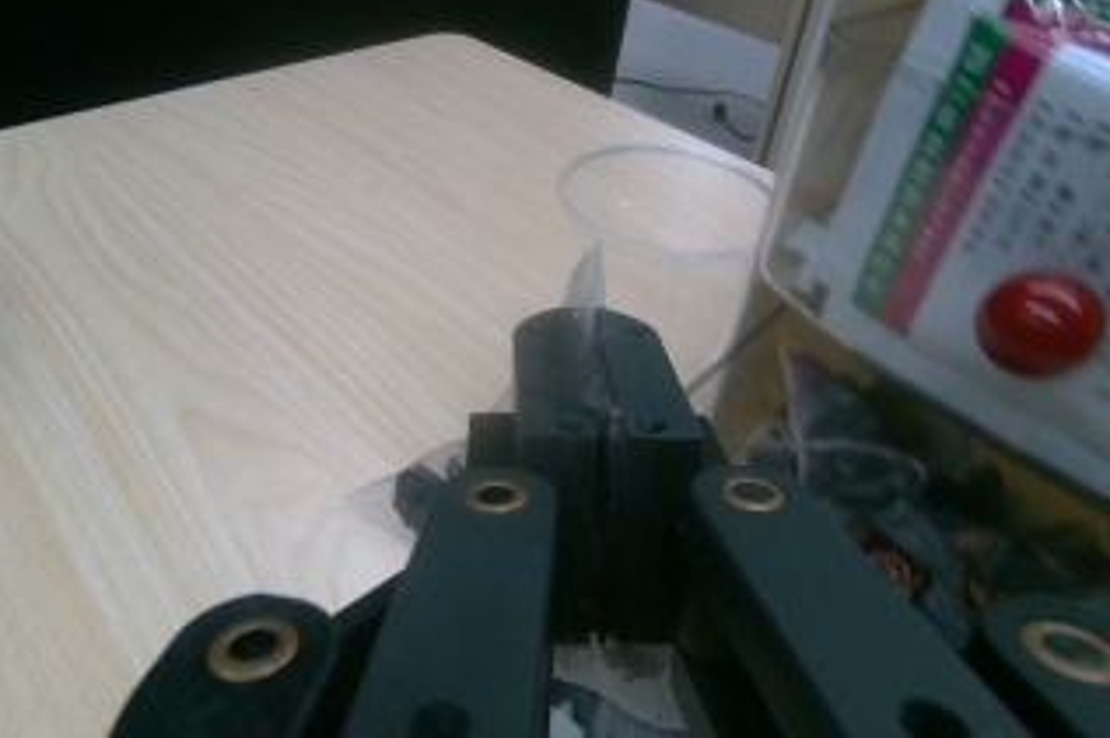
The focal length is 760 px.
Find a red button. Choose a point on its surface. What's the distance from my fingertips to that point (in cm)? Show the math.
Where the fingertips would meet: pixel (566, 362), depth ≈ 11.2 cm
Red button: pixel (1041, 316), depth ≈ 11.7 cm
Forward = object depth − fingertip depth = 11.7 − 11.2 = 0.5 cm
Right of the fingertips ≈ 7.4 cm
Down from the fingertips ≈ -0.7 cm
Total distance = √(forward² + right² + down²) = √(0.5² + 7.4² + (-0.7)²) = 7.4 cm
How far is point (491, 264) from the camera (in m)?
0.368
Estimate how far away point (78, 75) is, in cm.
72.8
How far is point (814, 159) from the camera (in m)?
0.158
